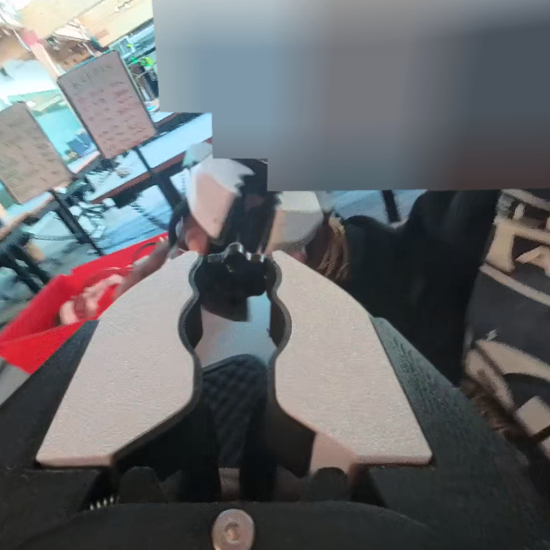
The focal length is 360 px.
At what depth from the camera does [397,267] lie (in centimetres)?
37.7

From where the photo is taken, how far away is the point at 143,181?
1.754 meters

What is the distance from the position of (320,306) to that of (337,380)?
25 millimetres

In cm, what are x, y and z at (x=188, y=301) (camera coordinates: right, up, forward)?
(-2.4, -0.7, 9.7)

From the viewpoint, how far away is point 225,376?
40.0cm

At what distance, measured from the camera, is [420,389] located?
0.255ft

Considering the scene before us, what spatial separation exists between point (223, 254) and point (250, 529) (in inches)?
3.52

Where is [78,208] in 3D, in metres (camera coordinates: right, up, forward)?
(-2.582, 0.878, 4.511)

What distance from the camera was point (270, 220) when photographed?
0.151 metres

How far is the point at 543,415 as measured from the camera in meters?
0.231

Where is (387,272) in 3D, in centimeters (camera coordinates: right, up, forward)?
(10.9, 0.2, 37.6)

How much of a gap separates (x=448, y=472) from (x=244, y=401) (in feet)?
1.039

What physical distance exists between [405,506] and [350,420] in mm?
16

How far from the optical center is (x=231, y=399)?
366 mm

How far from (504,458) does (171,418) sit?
59mm

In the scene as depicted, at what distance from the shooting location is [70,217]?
1506mm

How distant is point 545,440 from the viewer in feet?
0.759

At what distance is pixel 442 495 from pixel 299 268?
0.230 feet
